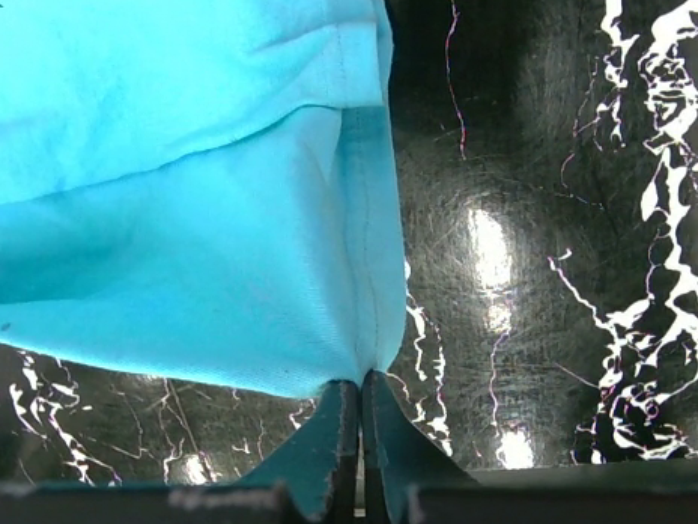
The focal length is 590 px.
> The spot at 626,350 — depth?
about 0.273 m
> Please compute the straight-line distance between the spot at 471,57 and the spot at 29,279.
about 0.226 m
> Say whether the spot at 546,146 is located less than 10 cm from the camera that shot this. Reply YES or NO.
NO
